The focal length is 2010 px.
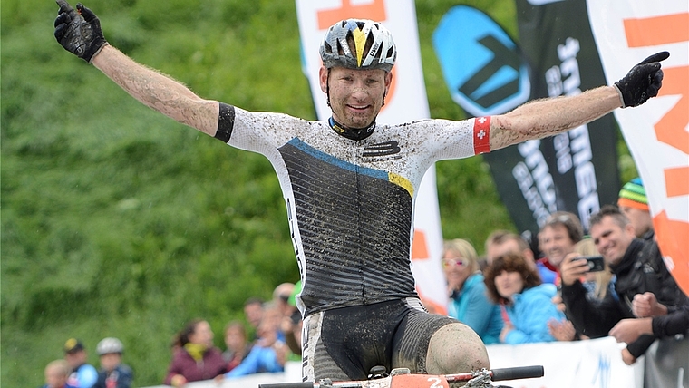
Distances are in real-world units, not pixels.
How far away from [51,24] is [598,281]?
28.4 meters

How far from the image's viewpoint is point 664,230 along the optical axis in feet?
51.0

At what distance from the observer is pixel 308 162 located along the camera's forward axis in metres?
11.0

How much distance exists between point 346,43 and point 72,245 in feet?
101

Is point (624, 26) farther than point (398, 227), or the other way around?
point (624, 26)

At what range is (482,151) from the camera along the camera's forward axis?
11.3m

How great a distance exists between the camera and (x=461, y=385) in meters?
8.49

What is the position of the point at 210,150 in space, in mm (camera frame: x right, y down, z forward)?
(-2787, -897, 41969)

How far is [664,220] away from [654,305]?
2.17 ft

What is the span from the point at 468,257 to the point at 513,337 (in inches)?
87.7

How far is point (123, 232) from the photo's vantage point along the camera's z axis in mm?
40812

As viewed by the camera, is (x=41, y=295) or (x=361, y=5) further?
(x=41, y=295)

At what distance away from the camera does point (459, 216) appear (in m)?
39.2

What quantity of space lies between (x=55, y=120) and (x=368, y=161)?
3216 cm

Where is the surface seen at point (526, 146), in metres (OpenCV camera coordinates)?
(1.92, -0.50, 21.22)

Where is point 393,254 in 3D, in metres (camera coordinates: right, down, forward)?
(0.26, 0.32, 10.74)

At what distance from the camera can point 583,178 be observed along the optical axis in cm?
1980

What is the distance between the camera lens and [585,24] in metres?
19.2

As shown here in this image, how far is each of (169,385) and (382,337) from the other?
14.5m

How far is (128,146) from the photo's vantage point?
4203 cm

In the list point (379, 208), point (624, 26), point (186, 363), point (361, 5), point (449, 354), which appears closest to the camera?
point (449, 354)

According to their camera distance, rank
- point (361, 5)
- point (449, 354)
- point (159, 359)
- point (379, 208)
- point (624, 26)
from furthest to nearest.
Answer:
point (159, 359) > point (361, 5) > point (624, 26) > point (379, 208) > point (449, 354)

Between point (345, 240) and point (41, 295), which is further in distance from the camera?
point (41, 295)
